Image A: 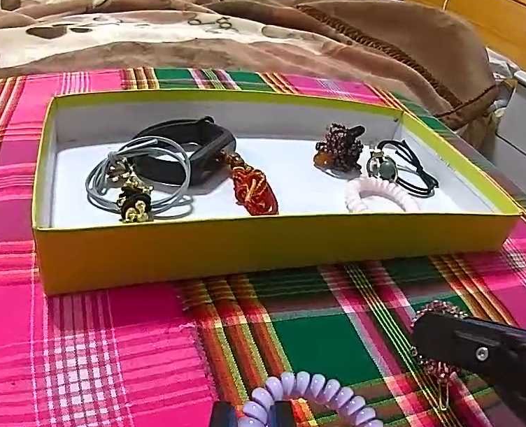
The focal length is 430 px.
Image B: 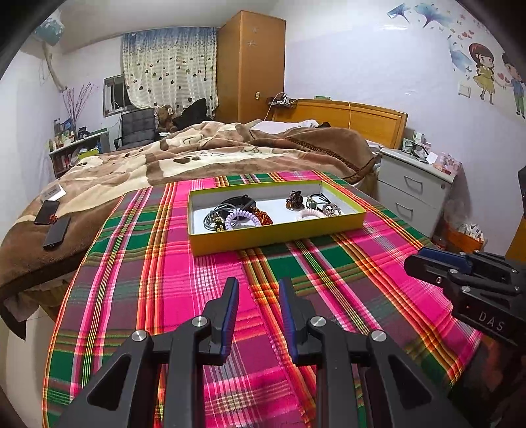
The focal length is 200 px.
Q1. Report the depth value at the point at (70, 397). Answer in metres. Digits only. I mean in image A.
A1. 0.126

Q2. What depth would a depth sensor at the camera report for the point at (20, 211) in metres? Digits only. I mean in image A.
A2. 0.202

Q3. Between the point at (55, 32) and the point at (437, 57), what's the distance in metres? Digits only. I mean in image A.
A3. 0.783

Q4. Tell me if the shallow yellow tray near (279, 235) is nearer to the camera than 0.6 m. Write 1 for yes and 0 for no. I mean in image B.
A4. 1

